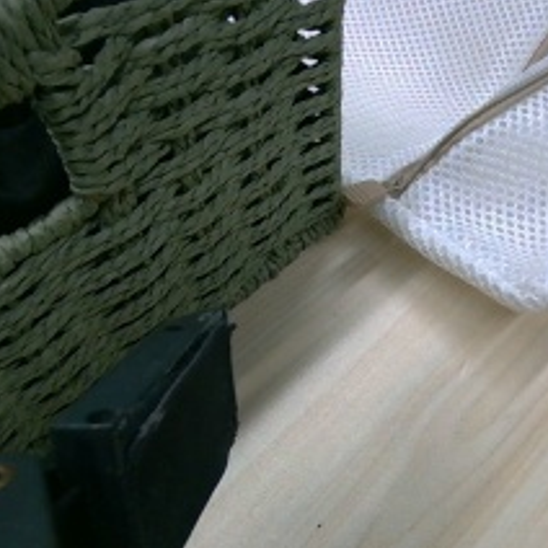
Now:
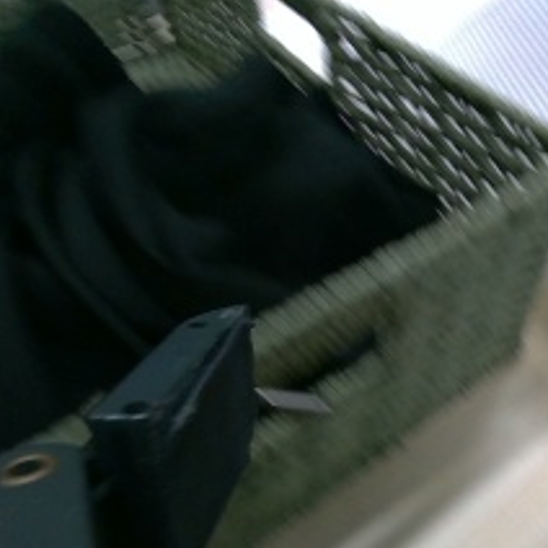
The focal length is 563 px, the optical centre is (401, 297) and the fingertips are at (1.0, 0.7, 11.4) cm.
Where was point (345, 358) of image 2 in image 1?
[22, 205]
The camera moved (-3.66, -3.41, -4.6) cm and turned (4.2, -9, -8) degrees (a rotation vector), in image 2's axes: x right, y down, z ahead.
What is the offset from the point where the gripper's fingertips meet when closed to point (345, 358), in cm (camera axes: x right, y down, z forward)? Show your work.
Same point in image 1: (22, 205)
Lens distortion: small
Without the rotation = (22, 205) rotated by (-4.2, 9, 8) degrees = (154, 212)
Disparity in x = 154 − 345 = -191 px
Pixels from centre = 154 − 401 = -247 px
Depth = (focal length × move right − pixels from centre × move ahead) / disparity = (563 × (-3.66) − (-247) × (-4.6)) / (-191) = (-2060.58 − 1136.2) / (-191) = -3196.78 / (-191) = 16.7 cm
Right of the camera = (x − centre x) × depth / focal length = (345 − 401) × 16.7 / 563 = -1.7 cm
Down from the camera = (y − centre y) × depth / focal length = (358 − 297) × 16.7 / 563 = 1.8 cm
From the fingertips = (right, down, depth) − fingertips = (-1.7, 1.8, 16.7) − (1.0, 0.7, 11.4) = (-2.7, 1.1, 5.3) cm
Between the fingers? no
